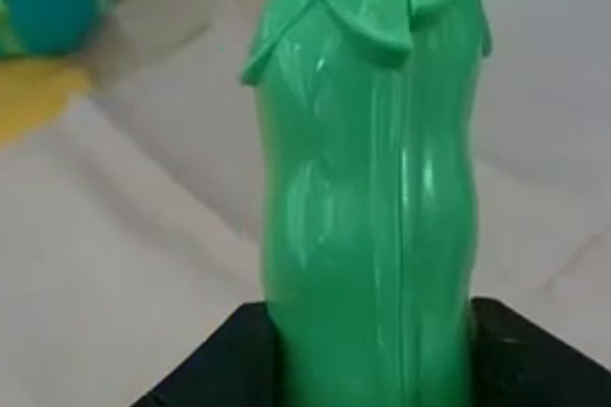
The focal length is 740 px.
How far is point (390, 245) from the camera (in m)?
0.087
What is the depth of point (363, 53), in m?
0.087
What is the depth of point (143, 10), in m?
0.434
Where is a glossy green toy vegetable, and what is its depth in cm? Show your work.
Pixel: (372, 44)
Endpoints: (268, 219), (476, 229)
Size in the image = √((476 − 268)² + (229 − 219)²) = 208 px
Real size ≈ 2.6 cm
Depth = focal length × real size ÷ size in the image = 740 × 2.6 ÷ 208 = 9.2 cm
